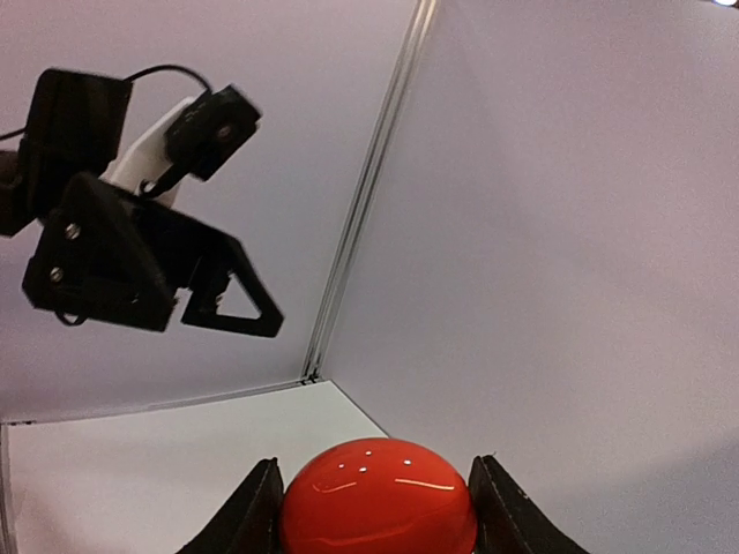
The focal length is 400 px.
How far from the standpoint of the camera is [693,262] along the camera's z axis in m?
0.395

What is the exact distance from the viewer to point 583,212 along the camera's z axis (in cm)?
50.8

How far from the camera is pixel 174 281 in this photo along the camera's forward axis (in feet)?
0.773

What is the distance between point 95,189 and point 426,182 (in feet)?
2.078

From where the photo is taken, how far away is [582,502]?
0.488 metres

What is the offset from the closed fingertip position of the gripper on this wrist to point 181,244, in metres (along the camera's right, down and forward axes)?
(-0.117, -0.072, 0.129)

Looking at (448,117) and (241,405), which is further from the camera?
(241,405)

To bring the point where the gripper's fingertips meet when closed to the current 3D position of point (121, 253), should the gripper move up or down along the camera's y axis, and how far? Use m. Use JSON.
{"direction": "up", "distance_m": 0.061}

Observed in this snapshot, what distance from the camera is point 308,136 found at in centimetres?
68.2

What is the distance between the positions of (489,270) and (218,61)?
54.2cm

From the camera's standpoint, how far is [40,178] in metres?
0.188

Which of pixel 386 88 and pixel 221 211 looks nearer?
pixel 221 211

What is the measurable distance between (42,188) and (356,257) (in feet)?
2.229

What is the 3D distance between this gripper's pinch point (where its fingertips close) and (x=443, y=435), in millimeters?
651

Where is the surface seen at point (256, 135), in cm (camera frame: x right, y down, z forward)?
(-19.2, -23.6, 61.6)

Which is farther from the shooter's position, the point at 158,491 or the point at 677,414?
the point at 158,491

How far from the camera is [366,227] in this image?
32.39 inches

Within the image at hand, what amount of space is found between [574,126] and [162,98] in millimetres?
613

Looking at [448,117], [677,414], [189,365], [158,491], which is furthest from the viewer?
[189,365]

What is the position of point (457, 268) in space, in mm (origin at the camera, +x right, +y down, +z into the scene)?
(148, -13, 665)

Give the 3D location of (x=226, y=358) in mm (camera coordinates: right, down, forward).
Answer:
(-302, 173, 776)

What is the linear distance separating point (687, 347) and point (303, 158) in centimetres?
69.4

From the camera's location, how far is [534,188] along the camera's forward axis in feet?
1.847

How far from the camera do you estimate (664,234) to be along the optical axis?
1.393ft

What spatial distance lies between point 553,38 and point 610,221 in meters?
0.311

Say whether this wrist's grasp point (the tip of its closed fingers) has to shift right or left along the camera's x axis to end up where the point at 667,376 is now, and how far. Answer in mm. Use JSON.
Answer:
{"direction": "right", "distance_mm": 401}

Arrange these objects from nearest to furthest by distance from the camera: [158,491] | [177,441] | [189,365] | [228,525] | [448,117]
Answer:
1. [228,525]
2. [158,491]
3. [177,441]
4. [448,117]
5. [189,365]
